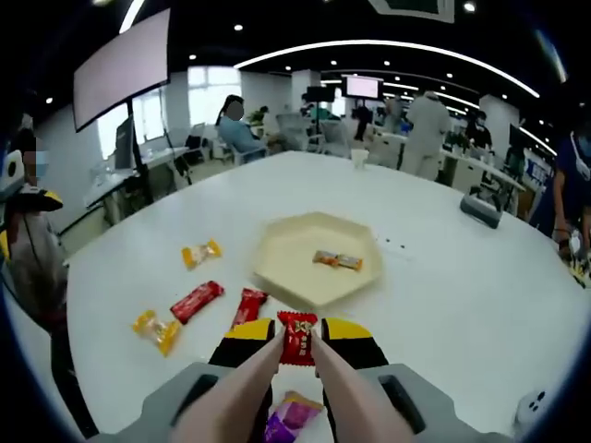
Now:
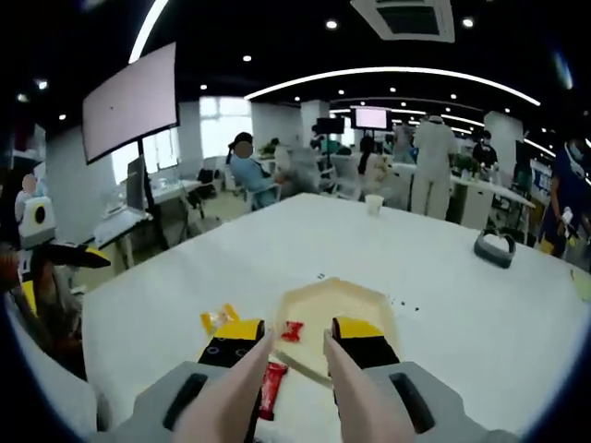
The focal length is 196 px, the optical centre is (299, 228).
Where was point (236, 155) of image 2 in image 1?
[226, 116]
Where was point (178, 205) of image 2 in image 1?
[166, 172]
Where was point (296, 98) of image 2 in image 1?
[287, 67]
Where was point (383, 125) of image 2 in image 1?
[374, 95]
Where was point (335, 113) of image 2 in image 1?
[326, 84]
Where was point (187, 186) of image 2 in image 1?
[175, 152]
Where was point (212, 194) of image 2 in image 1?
[200, 160]
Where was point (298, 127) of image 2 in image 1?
[288, 96]
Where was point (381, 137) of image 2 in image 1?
[373, 109]
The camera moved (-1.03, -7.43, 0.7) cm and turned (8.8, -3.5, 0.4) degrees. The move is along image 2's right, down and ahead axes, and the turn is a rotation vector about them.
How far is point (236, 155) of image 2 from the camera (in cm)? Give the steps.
Match in image 1: (226, 116)
Lens distortion: too large to triangulate
Estimated depth ≈ 167.3 cm
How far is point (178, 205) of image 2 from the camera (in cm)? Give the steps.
Match in image 1: (166, 172)
Lens distortion: too large to triangulate
Estimated depth ≈ 220.3 cm
